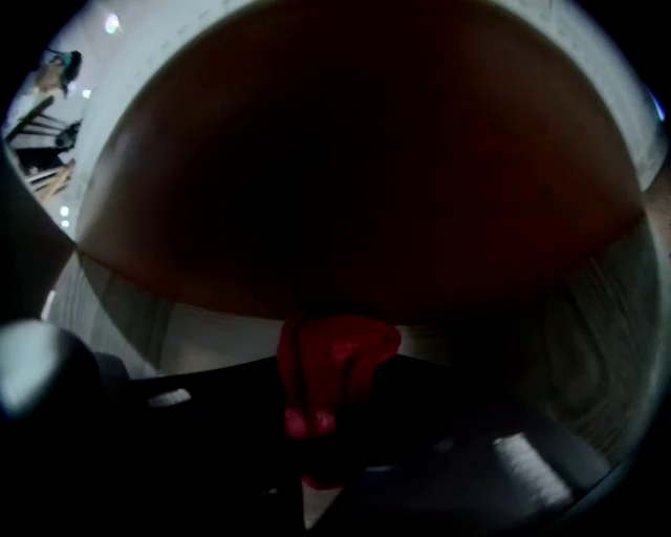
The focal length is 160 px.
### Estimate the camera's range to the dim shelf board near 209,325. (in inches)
4.9 in

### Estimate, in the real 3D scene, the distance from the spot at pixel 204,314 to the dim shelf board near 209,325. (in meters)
0.015 m

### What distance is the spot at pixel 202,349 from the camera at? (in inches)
4.5 in

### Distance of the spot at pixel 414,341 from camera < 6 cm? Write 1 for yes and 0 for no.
0

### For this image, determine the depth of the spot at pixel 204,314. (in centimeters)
13.1 cm

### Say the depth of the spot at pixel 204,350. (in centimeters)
11.3 cm

